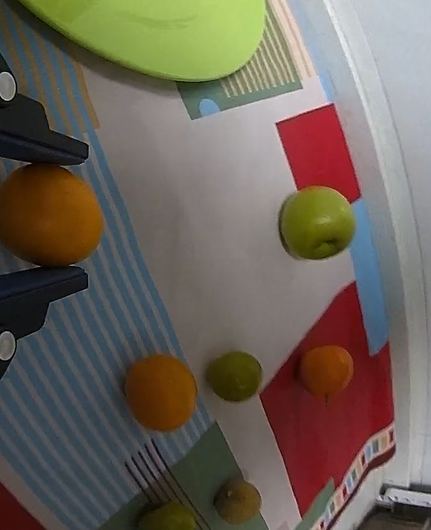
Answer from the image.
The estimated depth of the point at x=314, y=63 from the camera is 282 mm.
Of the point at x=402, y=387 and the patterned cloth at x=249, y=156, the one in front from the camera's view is the patterned cloth at x=249, y=156.
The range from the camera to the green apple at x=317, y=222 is 230 mm.
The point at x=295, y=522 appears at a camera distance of 289 mm.
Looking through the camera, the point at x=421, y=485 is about 483 mm away.
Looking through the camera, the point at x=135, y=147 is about 168 mm away.
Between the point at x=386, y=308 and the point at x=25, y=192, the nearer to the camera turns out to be the point at x=25, y=192.
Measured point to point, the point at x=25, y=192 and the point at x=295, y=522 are 348 mm apart.
